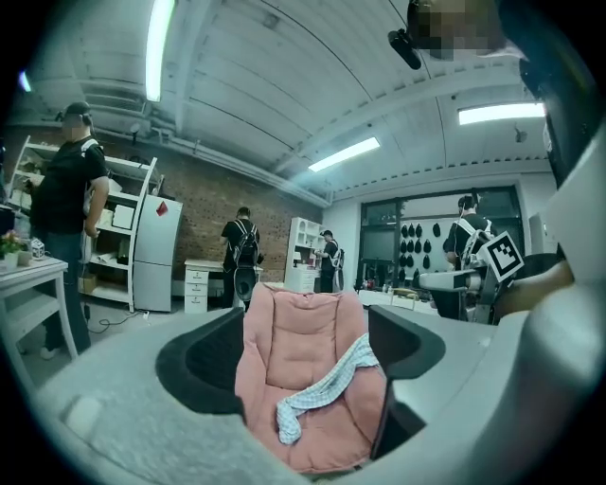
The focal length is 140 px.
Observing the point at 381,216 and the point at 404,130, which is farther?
the point at 381,216

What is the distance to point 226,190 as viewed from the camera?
246.2cm

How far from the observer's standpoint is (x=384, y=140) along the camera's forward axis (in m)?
1.751

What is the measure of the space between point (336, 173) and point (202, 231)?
2.903 metres

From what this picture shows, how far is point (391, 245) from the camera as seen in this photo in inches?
112.69

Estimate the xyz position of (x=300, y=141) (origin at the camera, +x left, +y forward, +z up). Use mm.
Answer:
(85, 2128, 1575)

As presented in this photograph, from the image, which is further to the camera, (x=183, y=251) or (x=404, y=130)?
(x=183, y=251)

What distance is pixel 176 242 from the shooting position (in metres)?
1.613

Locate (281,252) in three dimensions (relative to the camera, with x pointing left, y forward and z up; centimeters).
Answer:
(55.5, 324.3, -39.0)

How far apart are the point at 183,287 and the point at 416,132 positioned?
4240 millimetres

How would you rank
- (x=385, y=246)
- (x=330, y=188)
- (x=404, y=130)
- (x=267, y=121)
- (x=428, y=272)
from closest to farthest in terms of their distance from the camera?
(x=404, y=130), (x=267, y=121), (x=428, y=272), (x=385, y=246), (x=330, y=188)

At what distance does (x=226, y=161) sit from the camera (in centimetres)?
217.3

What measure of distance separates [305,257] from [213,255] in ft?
6.610

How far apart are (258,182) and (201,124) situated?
155.8cm

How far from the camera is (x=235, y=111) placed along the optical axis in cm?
150.9

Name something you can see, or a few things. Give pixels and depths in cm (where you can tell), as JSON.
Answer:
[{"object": "fridge", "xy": [156, 251]}, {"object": "chair", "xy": [294, 346], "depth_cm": 64.4}, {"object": "garment", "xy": [326, 388]}]

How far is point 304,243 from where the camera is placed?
3318 mm

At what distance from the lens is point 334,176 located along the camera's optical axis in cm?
306.6
